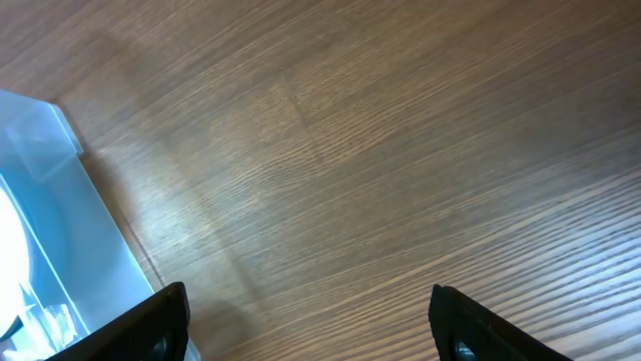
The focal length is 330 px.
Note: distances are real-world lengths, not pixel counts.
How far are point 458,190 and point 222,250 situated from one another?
0.777ft

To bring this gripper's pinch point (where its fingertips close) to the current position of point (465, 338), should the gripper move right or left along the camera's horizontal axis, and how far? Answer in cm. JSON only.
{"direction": "right", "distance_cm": 3.5}

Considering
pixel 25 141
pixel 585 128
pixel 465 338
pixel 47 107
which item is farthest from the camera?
pixel 47 107

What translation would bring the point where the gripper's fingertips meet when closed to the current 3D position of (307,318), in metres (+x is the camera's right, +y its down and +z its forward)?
(-0.009, 0.103, 0.228)

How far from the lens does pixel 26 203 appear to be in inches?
10.72

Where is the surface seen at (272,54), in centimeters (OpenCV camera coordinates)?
(-4.3, -12.1, 31.4)

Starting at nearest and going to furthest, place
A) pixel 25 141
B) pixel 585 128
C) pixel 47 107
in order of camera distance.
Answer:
pixel 585 128 < pixel 25 141 < pixel 47 107

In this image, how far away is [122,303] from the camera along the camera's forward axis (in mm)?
303

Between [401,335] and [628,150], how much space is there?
9.80 inches

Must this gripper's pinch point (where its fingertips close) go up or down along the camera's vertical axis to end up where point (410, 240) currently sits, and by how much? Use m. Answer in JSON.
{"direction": "down", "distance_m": 0.021}

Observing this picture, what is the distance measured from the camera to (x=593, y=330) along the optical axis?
0.276m

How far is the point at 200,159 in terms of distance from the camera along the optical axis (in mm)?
334

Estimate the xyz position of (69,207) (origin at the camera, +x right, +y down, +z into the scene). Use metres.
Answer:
(-0.239, 0.027, 0.309)

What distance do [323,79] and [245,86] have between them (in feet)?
0.254

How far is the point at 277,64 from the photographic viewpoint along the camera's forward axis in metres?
0.314

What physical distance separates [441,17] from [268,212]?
0.239 metres

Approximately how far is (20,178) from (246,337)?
9.98 inches

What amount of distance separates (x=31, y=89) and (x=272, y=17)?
0.295m

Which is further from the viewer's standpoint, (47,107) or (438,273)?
(47,107)

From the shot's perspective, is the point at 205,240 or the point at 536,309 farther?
the point at 205,240

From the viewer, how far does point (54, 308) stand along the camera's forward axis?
0.242 metres

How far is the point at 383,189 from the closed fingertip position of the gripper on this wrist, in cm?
21.7

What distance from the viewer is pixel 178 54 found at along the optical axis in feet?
1.091

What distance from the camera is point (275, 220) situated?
323mm

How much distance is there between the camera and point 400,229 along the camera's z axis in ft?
0.988

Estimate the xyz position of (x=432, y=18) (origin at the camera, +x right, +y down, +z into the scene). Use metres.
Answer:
(0.102, -0.142, 0.286)

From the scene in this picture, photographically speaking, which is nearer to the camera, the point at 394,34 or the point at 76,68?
the point at 394,34
